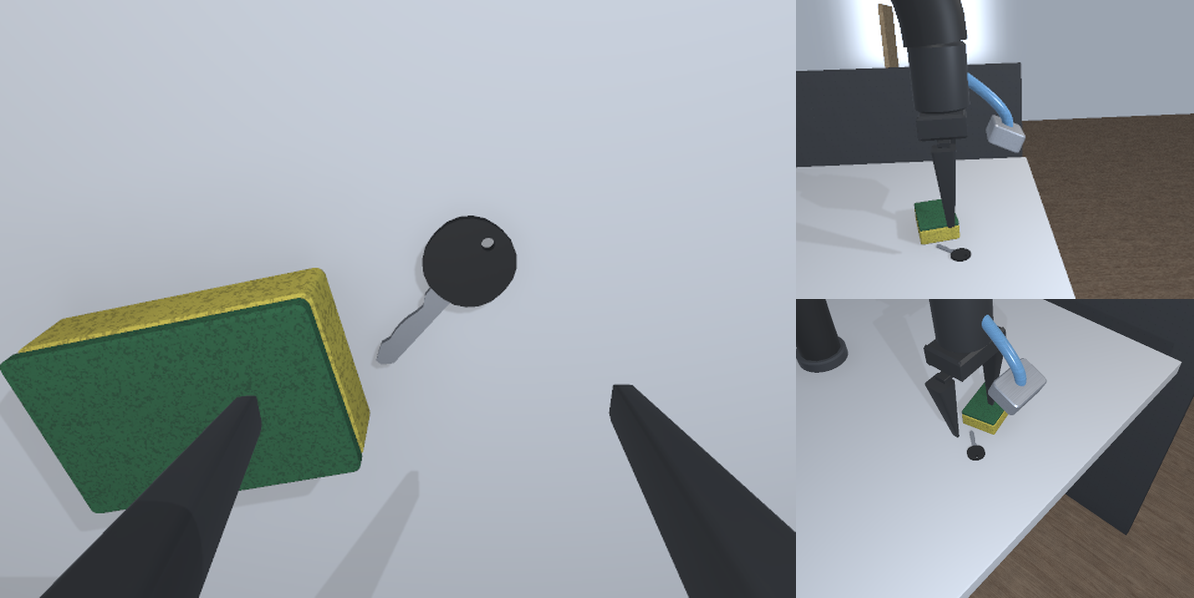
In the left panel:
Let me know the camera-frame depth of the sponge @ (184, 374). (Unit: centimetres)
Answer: 15.2 centimetres.
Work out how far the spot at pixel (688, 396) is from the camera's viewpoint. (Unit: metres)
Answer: 0.178 metres.
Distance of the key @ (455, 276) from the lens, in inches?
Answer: 6.4 inches.
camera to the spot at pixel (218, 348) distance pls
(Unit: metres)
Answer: 0.148 metres.
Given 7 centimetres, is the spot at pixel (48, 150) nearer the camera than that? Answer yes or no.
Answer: No.
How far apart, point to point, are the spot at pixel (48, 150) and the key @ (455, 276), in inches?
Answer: 4.7 inches.
